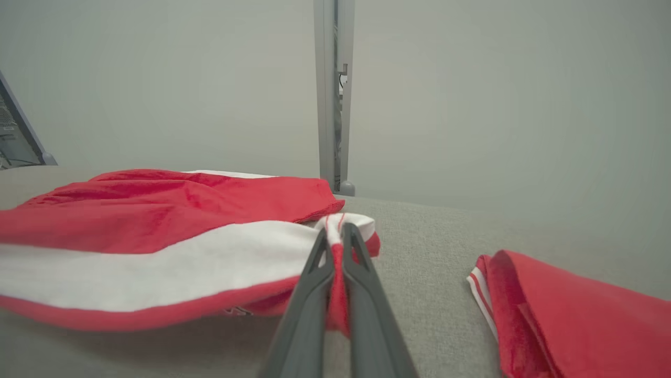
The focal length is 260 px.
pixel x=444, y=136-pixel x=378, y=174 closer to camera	pixel x=444, y=136
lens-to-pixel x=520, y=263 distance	179 millimeters
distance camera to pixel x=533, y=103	463 millimeters
